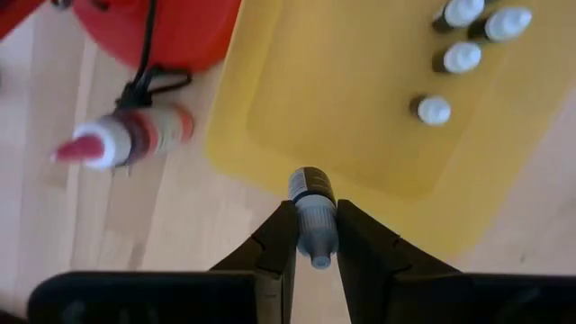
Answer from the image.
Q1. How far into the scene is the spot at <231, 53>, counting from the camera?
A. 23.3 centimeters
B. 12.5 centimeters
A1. A

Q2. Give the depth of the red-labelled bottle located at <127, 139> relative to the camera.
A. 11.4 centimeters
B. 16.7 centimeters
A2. B

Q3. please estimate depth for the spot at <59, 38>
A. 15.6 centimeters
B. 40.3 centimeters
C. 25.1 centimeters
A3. C

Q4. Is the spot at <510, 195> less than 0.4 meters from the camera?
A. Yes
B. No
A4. A

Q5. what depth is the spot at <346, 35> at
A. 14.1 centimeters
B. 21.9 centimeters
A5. B

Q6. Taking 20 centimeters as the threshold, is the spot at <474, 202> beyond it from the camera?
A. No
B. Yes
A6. B

